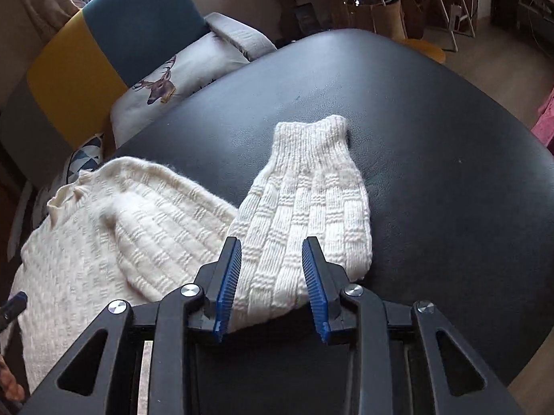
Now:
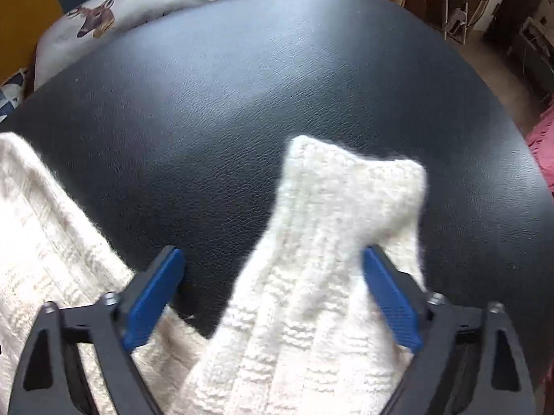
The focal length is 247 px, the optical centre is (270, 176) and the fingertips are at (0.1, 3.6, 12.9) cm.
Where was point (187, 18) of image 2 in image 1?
[229, 79]
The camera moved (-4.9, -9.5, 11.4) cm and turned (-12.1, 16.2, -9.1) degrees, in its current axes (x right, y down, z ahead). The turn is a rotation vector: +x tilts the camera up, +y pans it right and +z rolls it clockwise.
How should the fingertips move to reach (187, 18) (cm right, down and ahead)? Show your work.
Match in image 1: (229, 79)
Lens distortion: too large to triangulate
Estimated depth ≈ 19.9 cm
Right of the camera ≈ -8.4 cm
Down from the camera ≈ -15.8 cm
From the fingertips = (right, down, depth) − fingertips = (-8.4, -15.8, 19.9) − (0.1, 3.6, 12.9) = (-8.5, -19.4, 7.0) cm
Would closing now pinch that exact spot? no
